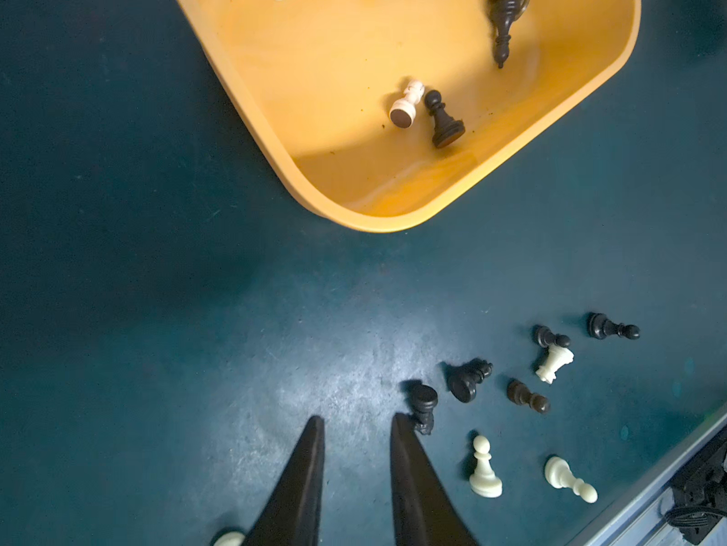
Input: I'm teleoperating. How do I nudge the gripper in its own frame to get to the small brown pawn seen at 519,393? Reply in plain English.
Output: In the end effector's own frame, reaching the small brown pawn seen at 519,393 takes a move of 12.1 centimeters to the right, 9.3 centimeters down and 10.0 centimeters forward.
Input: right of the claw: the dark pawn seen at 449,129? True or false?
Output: True.
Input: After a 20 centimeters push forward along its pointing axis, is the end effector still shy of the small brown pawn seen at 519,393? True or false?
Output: False.
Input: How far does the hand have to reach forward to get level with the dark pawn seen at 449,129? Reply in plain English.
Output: The approach depth from the fingertips to the dark pawn seen at 449,129 is about 14.3 centimeters.
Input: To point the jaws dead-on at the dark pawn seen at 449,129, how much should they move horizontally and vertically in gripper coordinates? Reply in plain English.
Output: To center the dark pawn seen at 449,129 on the tool axis, the gripper moves 5.8 centimeters to the right and 7.3 centimeters up.
